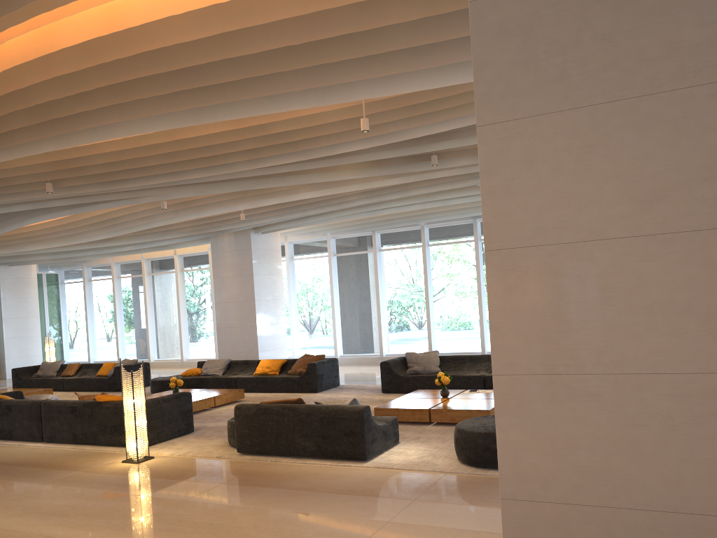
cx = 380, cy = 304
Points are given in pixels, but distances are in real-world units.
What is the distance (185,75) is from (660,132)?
430 cm

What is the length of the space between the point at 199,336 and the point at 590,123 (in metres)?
17.7

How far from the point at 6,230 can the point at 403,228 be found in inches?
349

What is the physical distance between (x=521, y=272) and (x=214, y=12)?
3449 mm

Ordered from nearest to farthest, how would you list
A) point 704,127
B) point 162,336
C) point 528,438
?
point 704,127 < point 528,438 < point 162,336

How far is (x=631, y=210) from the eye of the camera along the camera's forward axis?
2822 millimetres

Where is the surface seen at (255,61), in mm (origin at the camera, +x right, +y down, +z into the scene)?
(-1078, -2102, 5362)

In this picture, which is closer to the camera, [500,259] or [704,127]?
[704,127]

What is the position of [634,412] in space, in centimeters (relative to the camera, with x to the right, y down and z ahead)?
(116, 49, 285)

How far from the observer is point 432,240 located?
52.0 feet

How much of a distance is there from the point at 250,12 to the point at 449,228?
36.8ft

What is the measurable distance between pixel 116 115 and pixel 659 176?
5243mm

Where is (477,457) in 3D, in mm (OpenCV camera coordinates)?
(917, 1442, 5858)

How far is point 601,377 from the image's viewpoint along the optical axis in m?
2.90

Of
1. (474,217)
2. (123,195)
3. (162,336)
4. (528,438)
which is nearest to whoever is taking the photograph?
(528,438)

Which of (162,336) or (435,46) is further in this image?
(162,336)

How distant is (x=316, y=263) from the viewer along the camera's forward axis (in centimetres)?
1735

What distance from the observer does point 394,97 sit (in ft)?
22.3

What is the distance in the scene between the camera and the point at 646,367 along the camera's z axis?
9.24ft

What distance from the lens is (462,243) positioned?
1551 cm

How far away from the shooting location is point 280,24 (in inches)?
197

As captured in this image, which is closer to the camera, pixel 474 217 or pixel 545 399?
pixel 545 399

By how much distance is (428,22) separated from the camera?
16.1 feet
